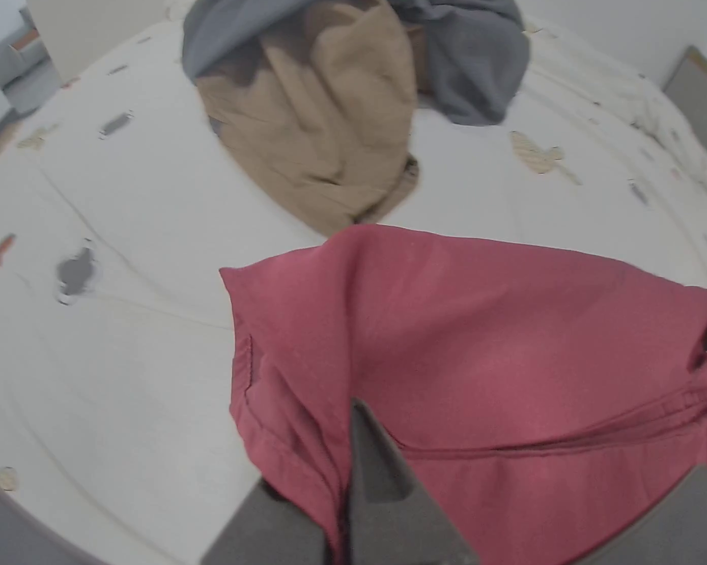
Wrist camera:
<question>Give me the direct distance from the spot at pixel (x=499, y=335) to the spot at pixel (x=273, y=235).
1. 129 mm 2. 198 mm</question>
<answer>1. 129 mm</answer>
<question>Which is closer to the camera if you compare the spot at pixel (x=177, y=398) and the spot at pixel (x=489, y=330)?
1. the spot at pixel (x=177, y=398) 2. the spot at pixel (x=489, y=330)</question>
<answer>1. the spot at pixel (x=177, y=398)</answer>
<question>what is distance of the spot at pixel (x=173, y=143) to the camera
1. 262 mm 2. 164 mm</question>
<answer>2. 164 mm</answer>
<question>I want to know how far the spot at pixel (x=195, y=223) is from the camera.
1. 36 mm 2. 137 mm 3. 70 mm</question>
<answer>2. 137 mm</answer>
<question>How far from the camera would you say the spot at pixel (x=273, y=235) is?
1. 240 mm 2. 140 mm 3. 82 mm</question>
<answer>2. 140 mm</answer>
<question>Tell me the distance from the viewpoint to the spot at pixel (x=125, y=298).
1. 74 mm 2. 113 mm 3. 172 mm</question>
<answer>2. 113 mm</answer>
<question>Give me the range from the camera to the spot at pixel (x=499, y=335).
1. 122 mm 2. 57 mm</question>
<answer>1. 122 mm</answer>
